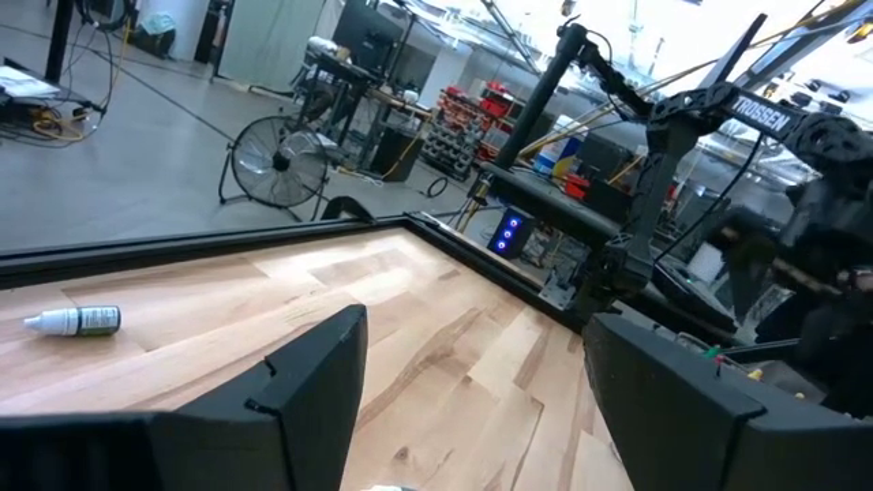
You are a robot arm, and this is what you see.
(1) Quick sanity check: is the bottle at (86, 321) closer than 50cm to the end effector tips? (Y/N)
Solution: Y
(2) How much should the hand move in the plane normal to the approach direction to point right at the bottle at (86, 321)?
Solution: left by 25.1cm; down by 9.2cm
